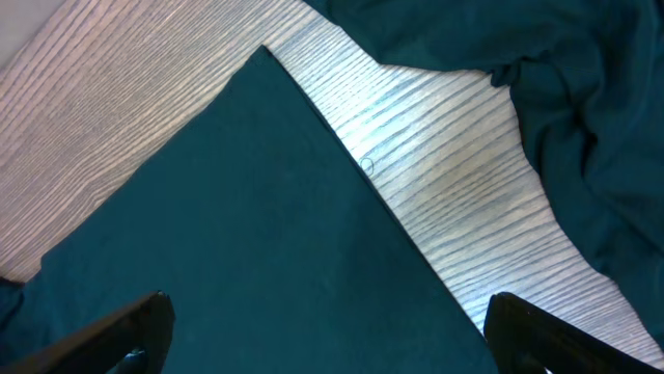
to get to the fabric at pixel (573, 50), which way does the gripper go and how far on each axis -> Right: 159 millimetres / up: 61 millimetres / forward: 165 millimetres
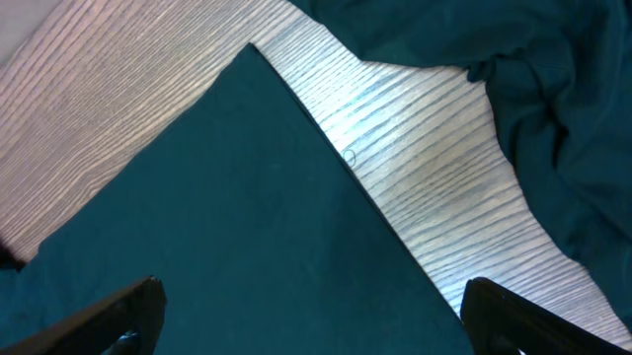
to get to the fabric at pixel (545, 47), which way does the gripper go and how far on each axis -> Right: 159 millimetres / up: 61 millimetres / forward: 165 millimetres
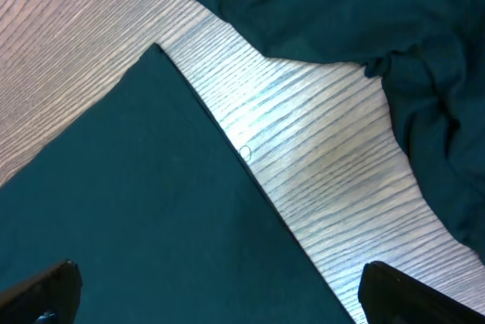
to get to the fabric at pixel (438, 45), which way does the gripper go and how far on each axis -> Right: 159 millimetres / up: 61 millimetres / forward: 165 millimetres
